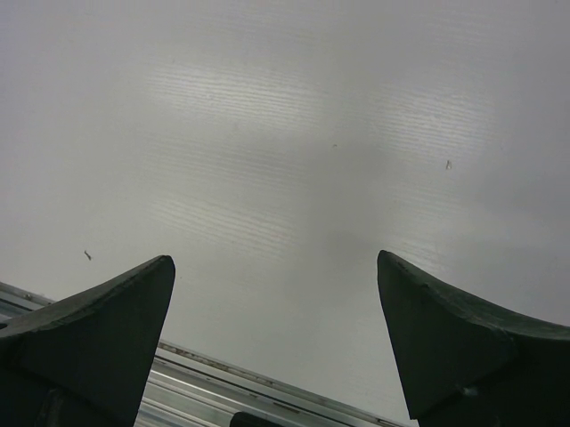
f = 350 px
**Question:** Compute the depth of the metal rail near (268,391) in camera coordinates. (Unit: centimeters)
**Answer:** 35.9 cm

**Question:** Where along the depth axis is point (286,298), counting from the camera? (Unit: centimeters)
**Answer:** 33.1 cm

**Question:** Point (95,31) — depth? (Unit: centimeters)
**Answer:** 32.6 cm

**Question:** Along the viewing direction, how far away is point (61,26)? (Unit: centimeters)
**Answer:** 33.5 cm

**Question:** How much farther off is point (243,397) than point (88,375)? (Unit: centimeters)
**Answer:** 28.4 cm

